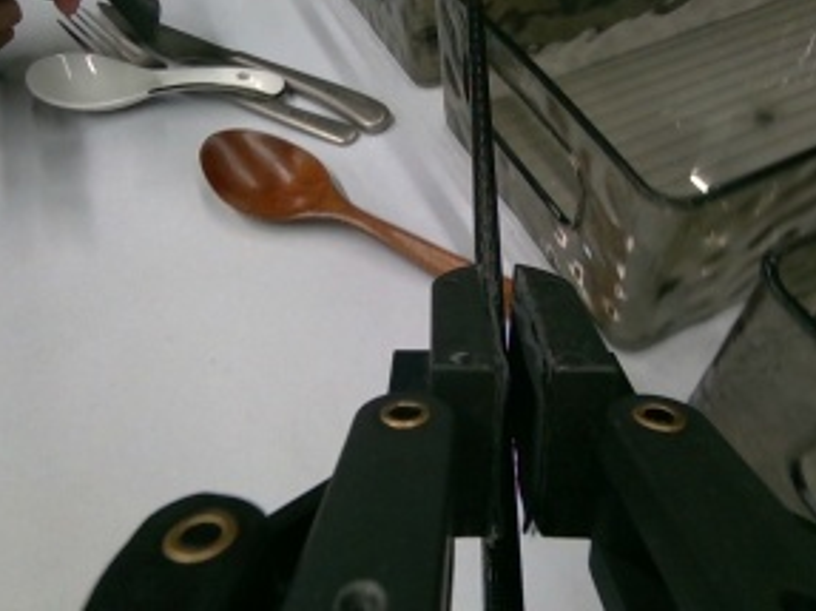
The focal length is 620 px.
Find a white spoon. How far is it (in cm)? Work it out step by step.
Location: (81, 80)
Opposite edges: (27, 80), (282, 80)
Apparent size = 282 - 27 = 255 px
Actual size: about 13.5 cm
Depth = focal length * actual size / apparent size = 620 * 13.5 / 255 = 32.8 cm
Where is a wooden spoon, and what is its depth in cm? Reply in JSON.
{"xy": [268, 177], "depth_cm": 26.2}
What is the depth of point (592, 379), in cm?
7.2
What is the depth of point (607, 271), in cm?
19.8
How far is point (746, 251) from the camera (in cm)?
19.0
